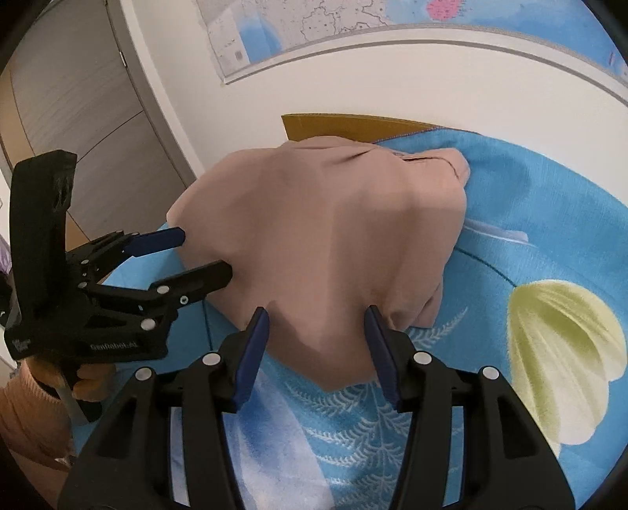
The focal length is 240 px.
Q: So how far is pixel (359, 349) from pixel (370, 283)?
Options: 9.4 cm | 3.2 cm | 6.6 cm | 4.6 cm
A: 3.2 cm
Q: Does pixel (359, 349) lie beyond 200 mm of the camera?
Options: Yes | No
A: No
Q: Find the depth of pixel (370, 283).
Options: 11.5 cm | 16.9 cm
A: 11.5 cm
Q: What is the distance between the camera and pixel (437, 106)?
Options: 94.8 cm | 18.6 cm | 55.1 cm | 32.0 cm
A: 18.6 cm
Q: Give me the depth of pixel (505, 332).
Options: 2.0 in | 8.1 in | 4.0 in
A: 4.0 in
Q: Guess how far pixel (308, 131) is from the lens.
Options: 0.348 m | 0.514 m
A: 0.348 m
